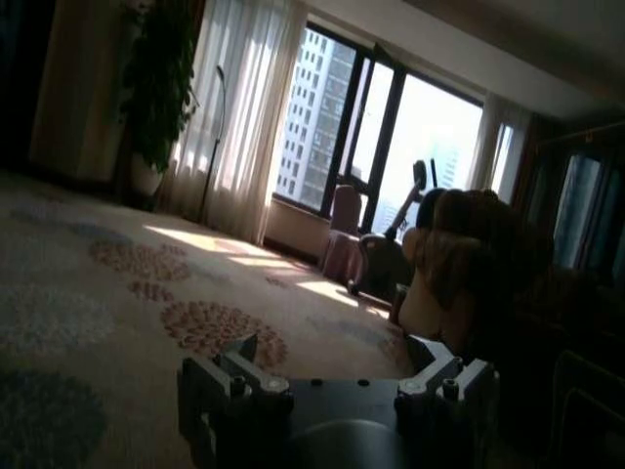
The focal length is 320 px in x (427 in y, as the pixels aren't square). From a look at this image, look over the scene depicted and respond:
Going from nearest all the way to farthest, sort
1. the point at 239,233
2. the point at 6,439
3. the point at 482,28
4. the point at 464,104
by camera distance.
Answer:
the point at 6,439 < the point at 482,28 < the point at 239,233 < the point at 464,104

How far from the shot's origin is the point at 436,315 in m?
2.012

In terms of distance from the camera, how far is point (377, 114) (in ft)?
13.989

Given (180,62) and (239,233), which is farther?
(239,233)

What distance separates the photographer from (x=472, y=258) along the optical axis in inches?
64.46

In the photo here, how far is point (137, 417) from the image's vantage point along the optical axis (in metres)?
0.777

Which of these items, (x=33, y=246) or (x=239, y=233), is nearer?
(x=33, y=246)

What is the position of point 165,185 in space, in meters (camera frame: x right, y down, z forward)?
(-1.851, -0.479, 3.858)

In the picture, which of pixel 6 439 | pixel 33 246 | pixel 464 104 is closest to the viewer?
pixel 6 439

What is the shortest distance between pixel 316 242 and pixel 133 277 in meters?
2.757

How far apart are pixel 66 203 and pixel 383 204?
11.240 ft

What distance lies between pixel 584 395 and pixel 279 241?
3320mm

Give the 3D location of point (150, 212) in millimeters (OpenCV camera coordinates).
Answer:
(-1733, -195, 3291)

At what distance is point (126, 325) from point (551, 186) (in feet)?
15.147

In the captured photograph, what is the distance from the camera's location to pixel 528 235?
7.600ft

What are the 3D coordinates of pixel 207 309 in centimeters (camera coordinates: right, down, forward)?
(-54.1, 26.6, 156.2)

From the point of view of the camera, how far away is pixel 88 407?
750 millimetres

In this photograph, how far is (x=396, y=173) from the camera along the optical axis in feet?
14.208

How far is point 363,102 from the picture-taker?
4216 millimetres

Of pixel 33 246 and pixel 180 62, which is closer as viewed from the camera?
pixel 33 246

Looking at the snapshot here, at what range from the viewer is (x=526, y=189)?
4.009 meters

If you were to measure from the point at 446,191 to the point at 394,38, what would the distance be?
206.7 centimetres

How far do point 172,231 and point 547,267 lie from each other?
3.031 meters
